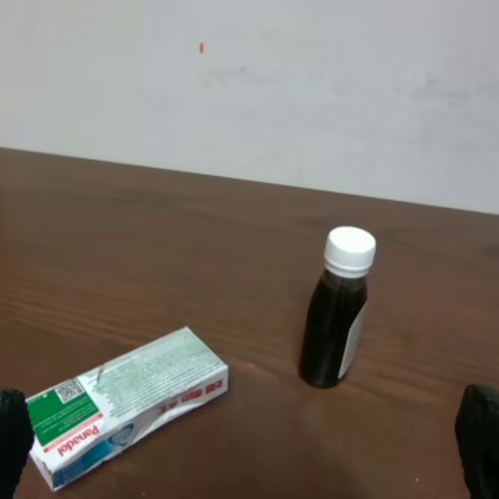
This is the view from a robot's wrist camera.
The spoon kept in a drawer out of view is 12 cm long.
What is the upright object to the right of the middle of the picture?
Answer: A dark bottle with a white cap
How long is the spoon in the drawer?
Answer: The spoon in the drawer is 12 cm long.
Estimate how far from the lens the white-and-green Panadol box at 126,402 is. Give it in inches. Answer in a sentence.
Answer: In camera coordinates, the white-and-green Panadol box at 126,402 has a depth of 10.3 inches.
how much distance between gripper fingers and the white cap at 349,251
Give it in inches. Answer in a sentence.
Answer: The Euclidean distance from the gripper fingertips to the white cap at 349,251 is 7.4 inches.
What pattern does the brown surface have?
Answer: Wood grain
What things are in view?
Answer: Panadol box, dark bottle, brown surface, pale wall, black gripper tips
